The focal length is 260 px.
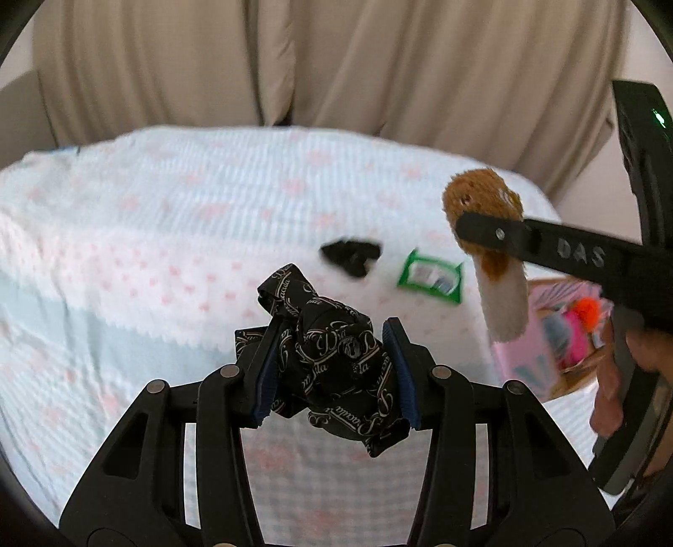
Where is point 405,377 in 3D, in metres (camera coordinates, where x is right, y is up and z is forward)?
(0.024, -0.039, 0.079)

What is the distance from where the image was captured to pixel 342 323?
0.104 meters

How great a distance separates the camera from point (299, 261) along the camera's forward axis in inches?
14.64

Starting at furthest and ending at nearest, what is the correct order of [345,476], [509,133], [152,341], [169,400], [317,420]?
[509,133]
[152,341]
[345,476]
[317,420]
[169,400]

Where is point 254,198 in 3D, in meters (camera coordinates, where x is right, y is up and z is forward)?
(-0.145, 0.113, 0.441)

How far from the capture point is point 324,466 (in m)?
0.207

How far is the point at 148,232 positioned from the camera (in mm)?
348

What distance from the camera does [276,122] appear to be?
1.924 feet

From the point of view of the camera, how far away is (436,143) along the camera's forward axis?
681 mm

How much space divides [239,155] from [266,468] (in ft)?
1.890

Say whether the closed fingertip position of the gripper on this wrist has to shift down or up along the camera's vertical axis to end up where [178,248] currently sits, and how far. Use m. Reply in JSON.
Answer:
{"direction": "up", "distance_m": 0.055}

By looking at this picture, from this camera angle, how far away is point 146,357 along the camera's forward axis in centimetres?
23.4

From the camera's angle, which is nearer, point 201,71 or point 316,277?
point 316,277

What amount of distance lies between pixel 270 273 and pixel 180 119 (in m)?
0.549

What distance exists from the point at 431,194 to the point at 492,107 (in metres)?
0.377

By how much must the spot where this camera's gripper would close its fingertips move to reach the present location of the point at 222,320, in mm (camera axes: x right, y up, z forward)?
(-137, -37, 160)

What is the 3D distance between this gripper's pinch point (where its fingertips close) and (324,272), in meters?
0.239

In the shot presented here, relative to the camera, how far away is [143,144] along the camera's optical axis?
1.686 ft

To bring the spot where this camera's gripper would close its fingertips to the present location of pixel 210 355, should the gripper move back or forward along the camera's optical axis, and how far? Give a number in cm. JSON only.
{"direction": "forward", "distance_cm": 12.9}

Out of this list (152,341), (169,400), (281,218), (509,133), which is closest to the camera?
(169,400)

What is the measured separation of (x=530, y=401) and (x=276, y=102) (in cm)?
67.9

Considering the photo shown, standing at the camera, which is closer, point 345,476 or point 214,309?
point 345,476

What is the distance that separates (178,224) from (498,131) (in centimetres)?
86.6

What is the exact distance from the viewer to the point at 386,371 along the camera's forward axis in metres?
0.093

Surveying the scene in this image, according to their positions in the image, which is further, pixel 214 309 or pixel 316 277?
pixel 316 277

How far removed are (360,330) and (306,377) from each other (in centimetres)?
2.9

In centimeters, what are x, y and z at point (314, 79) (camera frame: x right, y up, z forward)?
(-5.2, 46.3, 54.0)
